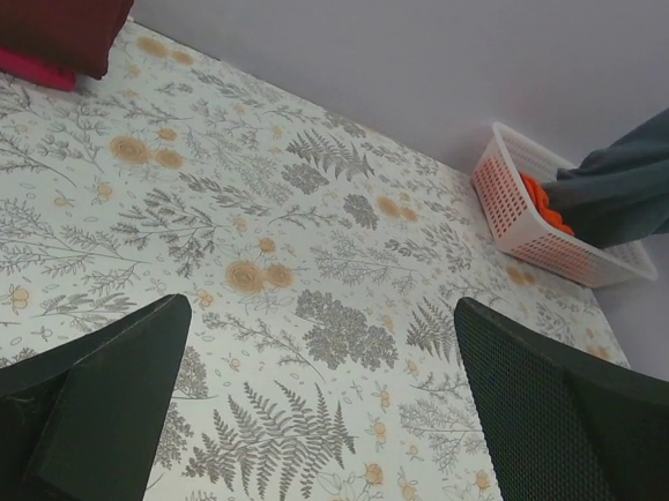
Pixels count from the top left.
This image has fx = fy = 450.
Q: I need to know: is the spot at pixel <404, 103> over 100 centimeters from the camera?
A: Nope.
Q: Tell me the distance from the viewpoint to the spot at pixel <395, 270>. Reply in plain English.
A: Looking through the camera, the spot at pixel <395, 270> is about 59.2 centimeters away.
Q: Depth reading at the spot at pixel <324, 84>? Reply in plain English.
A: From the lens, the spot at pixel <324, 84> is about 73.4 centimeters away.
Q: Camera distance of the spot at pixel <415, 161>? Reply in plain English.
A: The camera is separated from the spot at pixel <415, 161> by 80.2 centimeters.
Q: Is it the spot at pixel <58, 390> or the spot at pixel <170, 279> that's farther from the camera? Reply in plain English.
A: In terms of distance to the camera, between the spot at pixel <58, 390> and the spot at pixel <170, 279> the larger belongs to the spot at pixel <170, 279>.
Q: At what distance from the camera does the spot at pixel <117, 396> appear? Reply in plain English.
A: The camera sees the spot at pixel <117, 396> at a depth of 9.9 centimeters.
